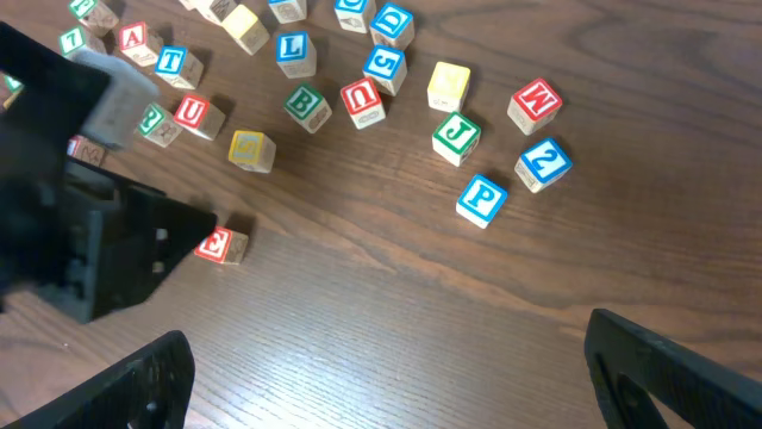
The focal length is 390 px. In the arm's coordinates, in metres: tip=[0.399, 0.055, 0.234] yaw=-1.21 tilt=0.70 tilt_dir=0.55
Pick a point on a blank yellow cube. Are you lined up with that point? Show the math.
Blank yellow cube: pixel (242, 24)
Spot straight below the gripper: (422, 327)
Gap right in the image: about -0.170 m
Gap up in the image: about 0.289 m
Image right, in the arm's axes = (cos(yaw), sin(yaw)) = (cos(-1.21), sin(-1.21)) = (0.353, -0.936)
Image up, in the arm's axes = (-sin(yaw), cos(yaw)) = (0.936, 0.353)
Move = gap right * image right + gap up * image up = -0.170 * (0.353, -0.936) + 0.289 * (0.936, 0.353) = (0.210, 0.261) m
Target = tip + move = (0.399, 0.055) + (0.210, 0.261) = (0.609, 0.316) m
Length of the move = sqrt(0.210^2 + 0.261^2) = 0.335 m
Lined up (within 0.02 m)? 0.335 >= 0.02, so no
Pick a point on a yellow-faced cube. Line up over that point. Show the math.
Yellow-faced cube: pixel (448, 87)
Spot straight below the gripper: (422, 327)
Gap right in the image: about 0.029 m
Gap up in the image: about 0.199 m
Image right, in the arm's axes = (cos(yaw), sin(yaw)) = (cos(-1.21), sin(-1.21)) = (0.353, -0.936)
Image up, in the arm's axes = (-sin(yaw), cos(yaw)) = (0.936, 0.353)
Move = gap right * image right + gap up * image up = 0.029 * (0.353, -0.936) + 0.199 * (0.936, 0.353) = (0.197, 0.043) m
Target = tip + move = (0.399, 0.055) + (0.197, 0.043) = (0.596, 0.098) m
Length of the move = sqrt(0.197^2 + 0.043^2) = 0.202 m
Lined up already (within 0.02 m)? 0.202 >= 0.02, so no
